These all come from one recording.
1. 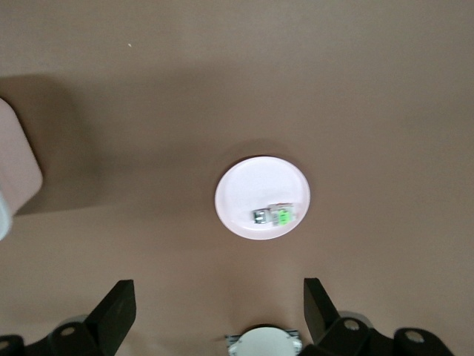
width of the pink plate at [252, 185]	18.8 centimetres
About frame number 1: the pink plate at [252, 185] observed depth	56.3 centimetres
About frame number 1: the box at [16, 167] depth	46.6 centimetres
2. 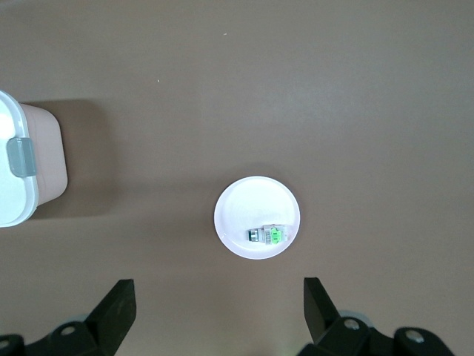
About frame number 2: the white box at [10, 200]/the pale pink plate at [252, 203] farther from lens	the pale pink plate
